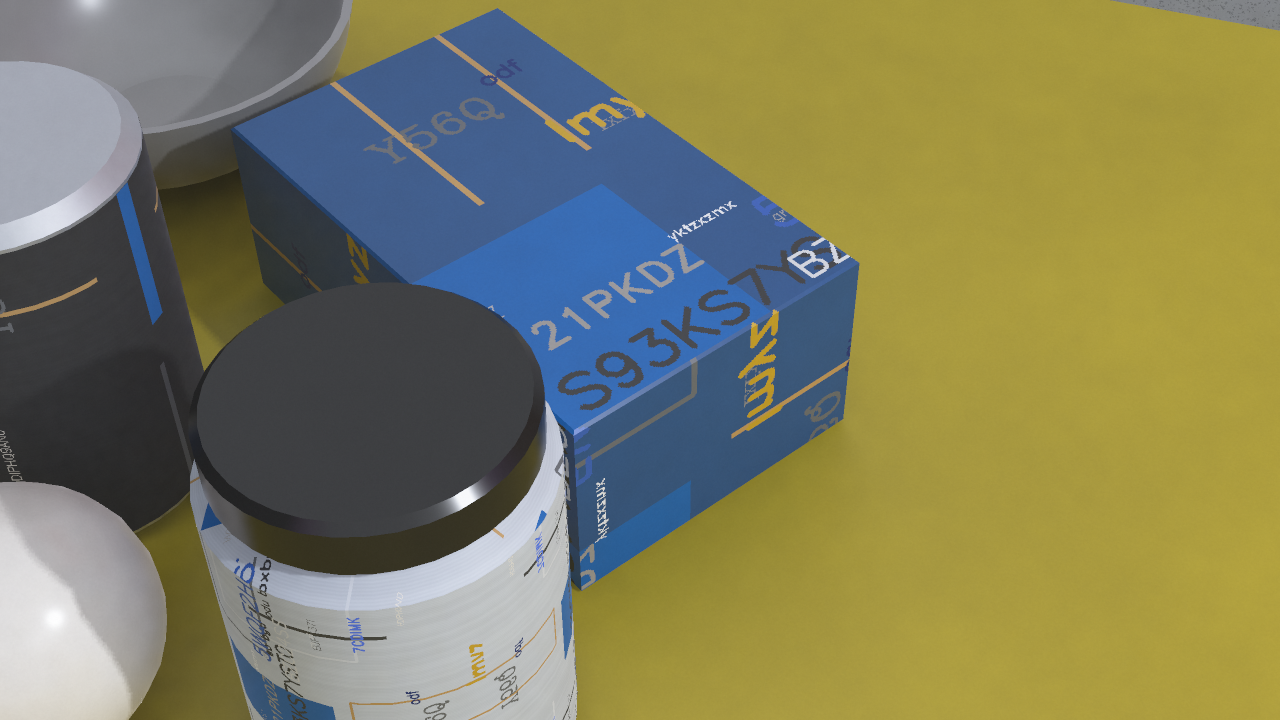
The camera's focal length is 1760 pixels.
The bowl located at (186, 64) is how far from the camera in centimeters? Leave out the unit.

61.7

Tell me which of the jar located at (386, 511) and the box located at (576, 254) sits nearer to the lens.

jar

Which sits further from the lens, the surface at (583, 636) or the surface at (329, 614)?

surface at (583, 636)

